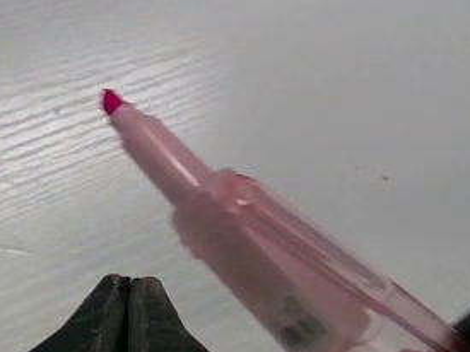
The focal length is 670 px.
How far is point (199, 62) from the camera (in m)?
0.28
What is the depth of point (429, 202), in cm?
30.1
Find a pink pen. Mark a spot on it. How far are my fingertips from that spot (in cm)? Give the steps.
Where the fingertips would meet: pixel (128, 287), depth ≈ 14.9 cm
Pink pen: pixel (318, 299), depth ≈ 14.4 cm
Forward = object depth - fingertip depth = 14.4 - 14.9 = -0.5 cm
Right of the fingertips ≈ 4.1 cm
Down from the fingertips ≈ 0.2 cm
Total distance = √(forward² + right² + down²) = √((-0.5)² + 4.1² + 0.2²) = 4.1 cm
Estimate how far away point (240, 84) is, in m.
0.28
